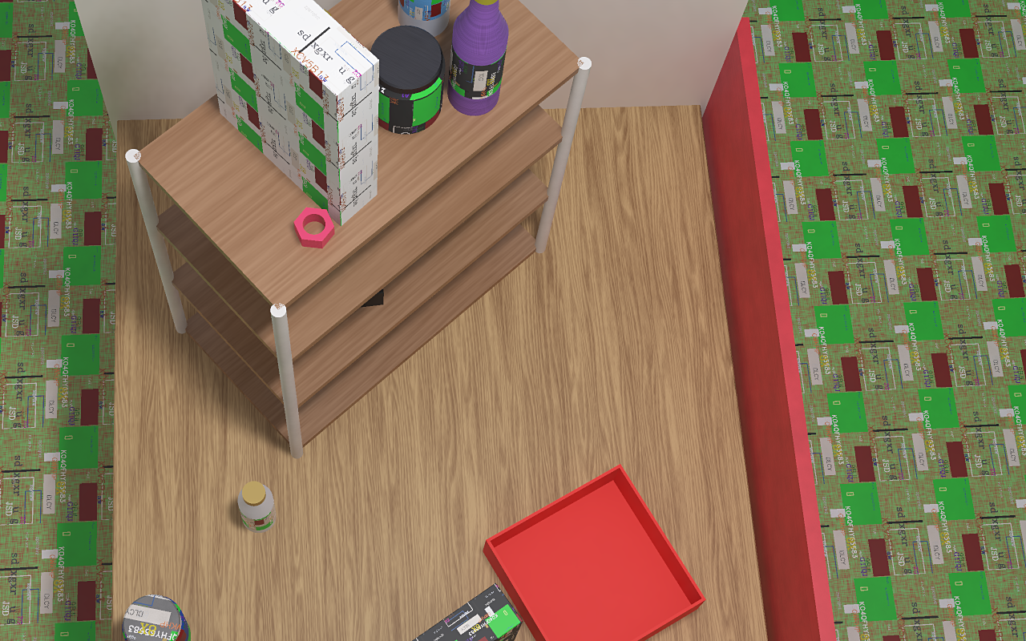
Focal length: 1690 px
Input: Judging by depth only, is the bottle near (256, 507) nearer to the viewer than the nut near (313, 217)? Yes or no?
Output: no
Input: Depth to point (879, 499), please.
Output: approximately 3.05 m
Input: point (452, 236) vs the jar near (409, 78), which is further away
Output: point (452, 236)
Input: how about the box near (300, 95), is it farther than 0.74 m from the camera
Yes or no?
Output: yes
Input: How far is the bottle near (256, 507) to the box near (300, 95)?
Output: approximately 0.71 m
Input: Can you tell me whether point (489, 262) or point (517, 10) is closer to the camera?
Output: point (517, 10)
